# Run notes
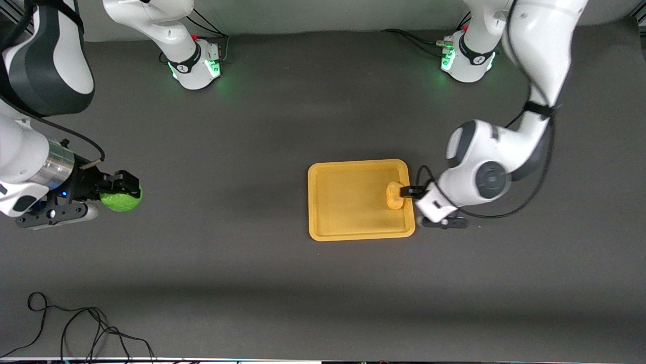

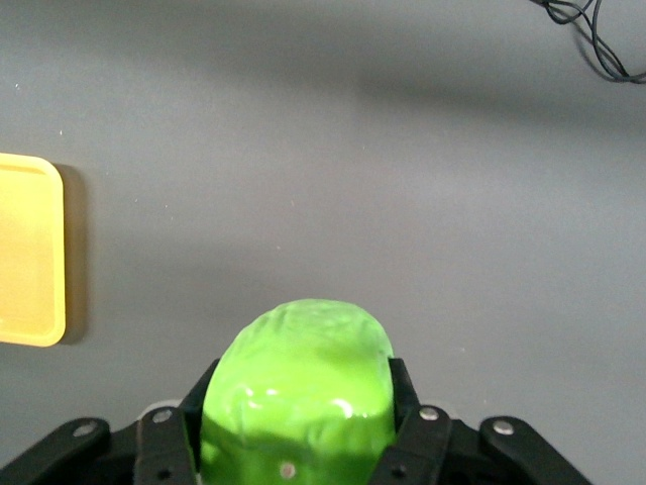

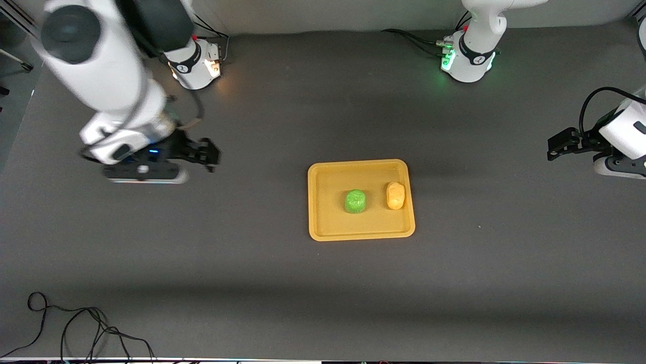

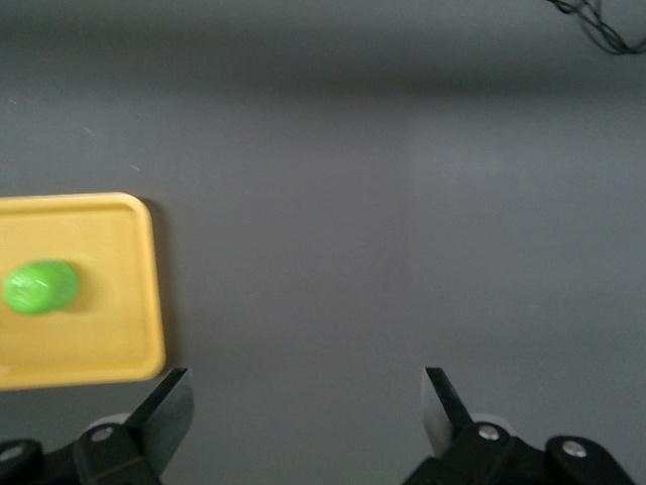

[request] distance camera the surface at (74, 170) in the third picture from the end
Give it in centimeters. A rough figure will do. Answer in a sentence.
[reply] It's roughly 53 centimetres from the lens.
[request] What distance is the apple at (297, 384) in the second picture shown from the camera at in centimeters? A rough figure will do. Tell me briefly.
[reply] Somewhere near 11 centimetres.
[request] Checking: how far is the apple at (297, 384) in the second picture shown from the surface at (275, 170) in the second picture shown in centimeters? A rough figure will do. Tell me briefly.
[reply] 42 centimetres or so.
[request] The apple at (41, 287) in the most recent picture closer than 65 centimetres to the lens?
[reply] Yes
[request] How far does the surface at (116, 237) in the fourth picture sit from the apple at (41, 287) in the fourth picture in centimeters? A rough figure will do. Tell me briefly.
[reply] Around 11 centimetres.
